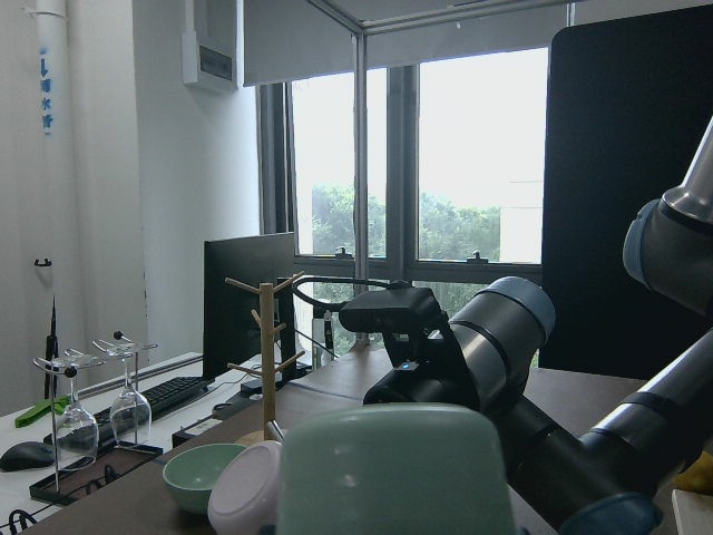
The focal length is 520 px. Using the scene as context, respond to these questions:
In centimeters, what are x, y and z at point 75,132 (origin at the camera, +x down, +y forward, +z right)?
(-70.8, 264.5, -144.1)

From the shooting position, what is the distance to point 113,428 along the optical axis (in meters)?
1.130

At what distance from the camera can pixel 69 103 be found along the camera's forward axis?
2.606 m

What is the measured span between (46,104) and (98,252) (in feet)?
2.507

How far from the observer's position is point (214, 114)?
3.046 metres

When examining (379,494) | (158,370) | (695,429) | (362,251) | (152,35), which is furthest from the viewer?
(152,35)

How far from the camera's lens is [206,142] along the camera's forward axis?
3.001m

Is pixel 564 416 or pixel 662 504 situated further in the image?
pixel 564 416

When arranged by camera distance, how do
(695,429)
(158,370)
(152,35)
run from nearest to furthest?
(695,429), (158,370), (152,35)

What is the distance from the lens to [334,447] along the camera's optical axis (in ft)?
0.369

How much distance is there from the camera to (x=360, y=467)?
10.9 cm

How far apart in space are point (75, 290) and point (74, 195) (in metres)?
0.493

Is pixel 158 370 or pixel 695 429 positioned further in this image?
pixel 158 370

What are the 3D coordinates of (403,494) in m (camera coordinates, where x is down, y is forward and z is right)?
(0.046, 0.106, 0.010)

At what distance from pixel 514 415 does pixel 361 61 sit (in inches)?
53.03

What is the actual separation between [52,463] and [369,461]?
121.4 cm

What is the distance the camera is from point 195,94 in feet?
9.485

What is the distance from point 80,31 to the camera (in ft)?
8.407

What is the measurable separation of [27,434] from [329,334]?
832 mm

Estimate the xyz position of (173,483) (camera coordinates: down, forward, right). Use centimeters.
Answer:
(30.0, 73.0, -25.9)

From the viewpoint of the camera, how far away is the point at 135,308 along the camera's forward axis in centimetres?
264.3

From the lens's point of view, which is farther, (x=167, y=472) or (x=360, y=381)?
(x=360, y=381)

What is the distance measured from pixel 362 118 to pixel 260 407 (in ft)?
3.063
